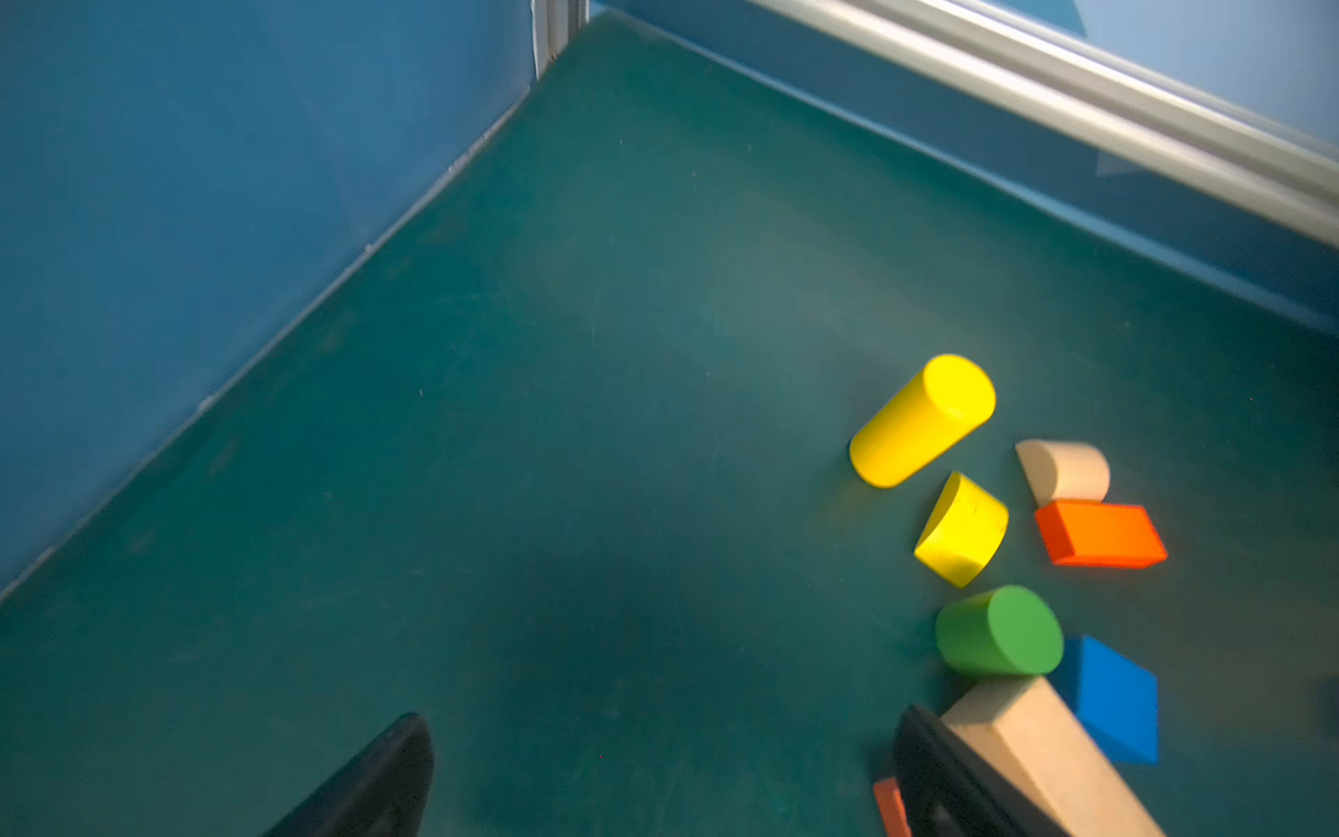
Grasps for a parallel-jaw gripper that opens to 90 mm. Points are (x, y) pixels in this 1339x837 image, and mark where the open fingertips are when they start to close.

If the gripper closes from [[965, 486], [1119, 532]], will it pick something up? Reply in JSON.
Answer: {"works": false, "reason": "finger_hits_object"}

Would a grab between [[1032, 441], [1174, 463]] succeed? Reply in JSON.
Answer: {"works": false, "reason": "finger_hits_object"}

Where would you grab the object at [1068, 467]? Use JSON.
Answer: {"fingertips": [[1022, 422], [1145, 598]]}

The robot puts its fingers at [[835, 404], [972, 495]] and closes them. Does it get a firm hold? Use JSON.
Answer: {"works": true}

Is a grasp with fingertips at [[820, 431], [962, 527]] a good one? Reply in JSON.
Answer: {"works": false, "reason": "slips"}

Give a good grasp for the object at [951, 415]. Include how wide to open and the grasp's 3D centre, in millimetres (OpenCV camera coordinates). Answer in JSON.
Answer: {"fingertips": [[869, 386], [956, 477]], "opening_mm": 51, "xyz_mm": [111, -10, 206]}

